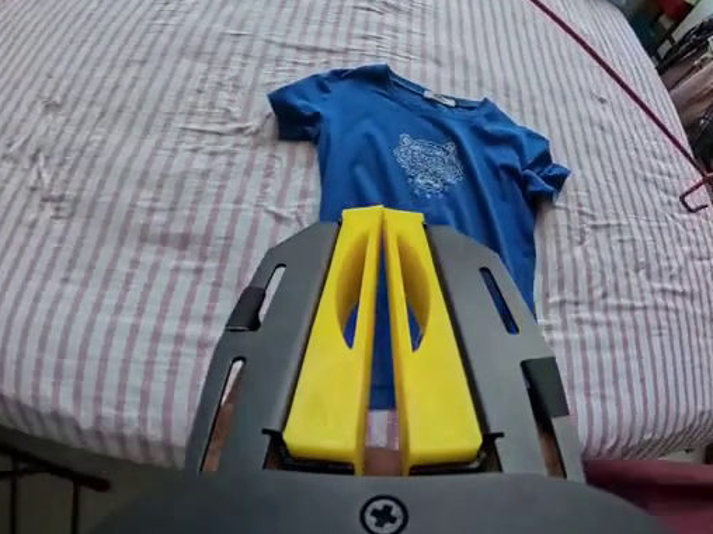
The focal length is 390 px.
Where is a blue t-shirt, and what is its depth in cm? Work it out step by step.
Position in the image: (381, 139)
Edge pixels: (271, 102), (535, 215)
Size in the image = sqrt((535 - 271)**2 + (215 - 102)**2) = 287 px
True size ~ 58.8 cm
Distance = focal length * true size / size in the image = 390 * 58.8 / 287 = 79.9 cm
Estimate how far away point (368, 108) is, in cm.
83.5
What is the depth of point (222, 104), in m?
0.774
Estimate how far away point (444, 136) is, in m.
0.845
